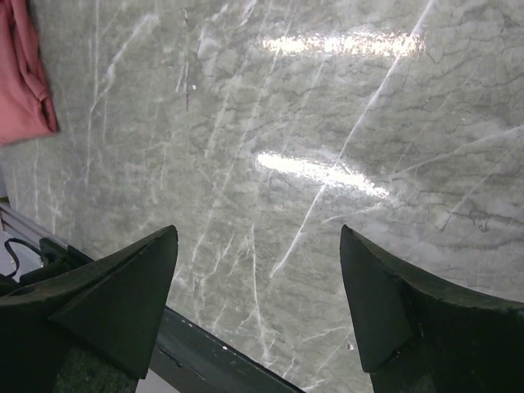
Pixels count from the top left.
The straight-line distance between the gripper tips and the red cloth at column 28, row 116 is 434 mm.
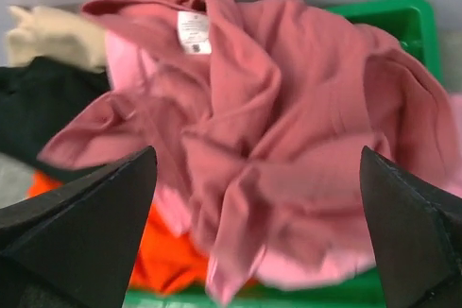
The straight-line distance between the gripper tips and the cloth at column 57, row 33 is 212 mm.
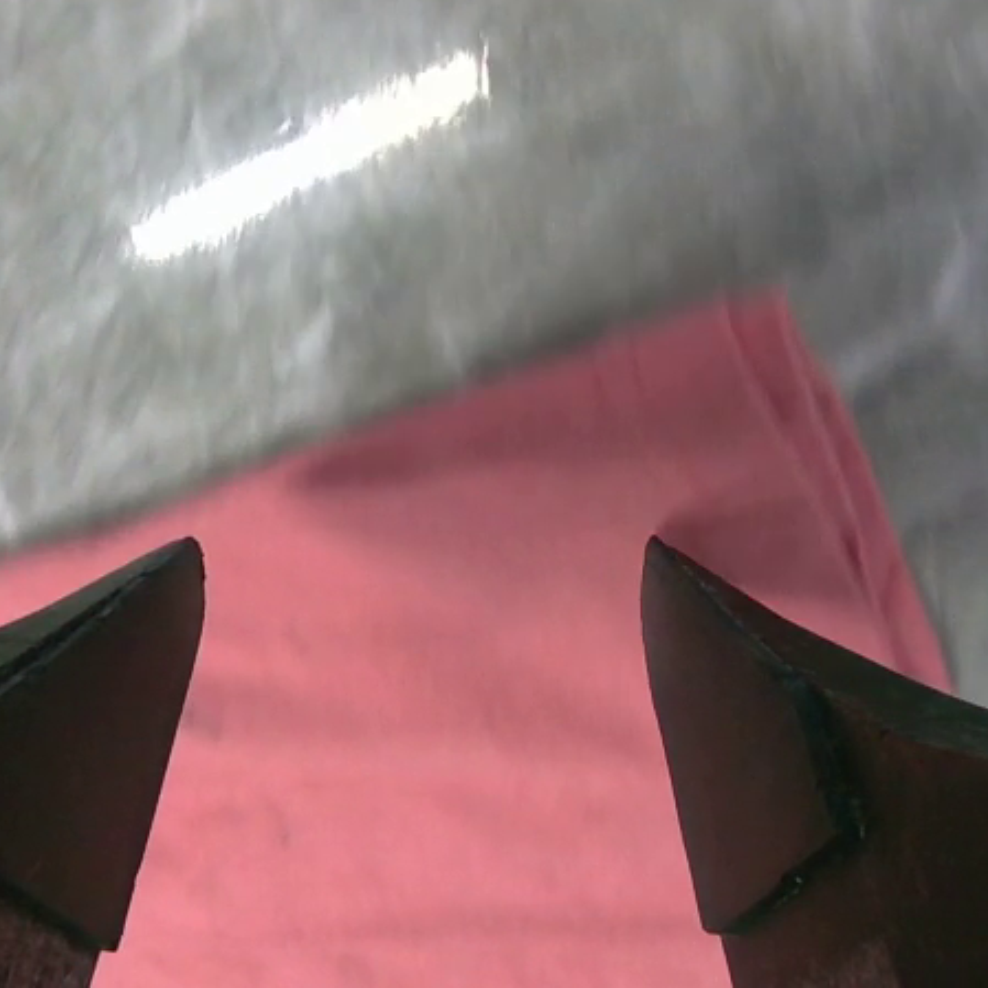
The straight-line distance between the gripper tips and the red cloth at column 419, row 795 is 90 mm.
